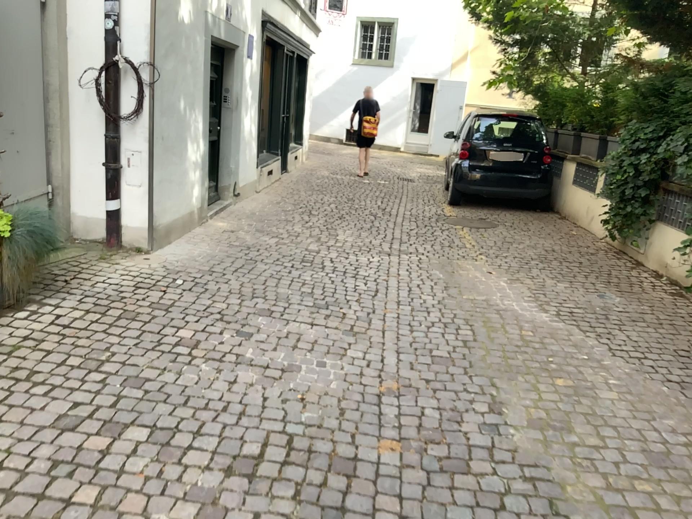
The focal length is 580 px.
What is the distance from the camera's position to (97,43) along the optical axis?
455 cm

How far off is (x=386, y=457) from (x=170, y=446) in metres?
0.89

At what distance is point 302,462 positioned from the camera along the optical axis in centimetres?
232

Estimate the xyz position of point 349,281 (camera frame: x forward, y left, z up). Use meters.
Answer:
(4.79, -0.07, -0.18)

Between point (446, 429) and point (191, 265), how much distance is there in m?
2.68

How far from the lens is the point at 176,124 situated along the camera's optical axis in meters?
4.98

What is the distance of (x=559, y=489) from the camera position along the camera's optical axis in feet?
7.55

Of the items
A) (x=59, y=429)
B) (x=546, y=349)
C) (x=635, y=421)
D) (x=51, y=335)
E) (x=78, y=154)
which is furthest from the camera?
(x=78, y=154)

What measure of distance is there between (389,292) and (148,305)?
1.88 metres

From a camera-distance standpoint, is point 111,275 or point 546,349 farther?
point 111,275

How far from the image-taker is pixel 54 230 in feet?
11.4

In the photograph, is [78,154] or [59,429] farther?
[78,154]

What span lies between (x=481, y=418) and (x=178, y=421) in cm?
141

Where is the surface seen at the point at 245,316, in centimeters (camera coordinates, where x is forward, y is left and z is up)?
(375, 61, -37)

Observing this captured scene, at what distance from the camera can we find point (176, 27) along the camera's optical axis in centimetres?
466

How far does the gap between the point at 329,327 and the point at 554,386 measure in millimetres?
1398

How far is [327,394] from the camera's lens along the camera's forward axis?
2.88m

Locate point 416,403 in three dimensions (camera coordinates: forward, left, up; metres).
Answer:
(2.90, -0.38, -0.72)

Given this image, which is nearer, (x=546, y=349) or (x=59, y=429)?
(x=59, y=429)

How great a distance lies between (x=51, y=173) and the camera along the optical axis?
452 cm

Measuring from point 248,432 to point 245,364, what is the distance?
0.64 m

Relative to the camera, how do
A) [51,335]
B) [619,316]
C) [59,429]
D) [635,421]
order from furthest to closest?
[619,316] > [51,335] > [635,421] > [59,429]

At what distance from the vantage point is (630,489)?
7.64 feet
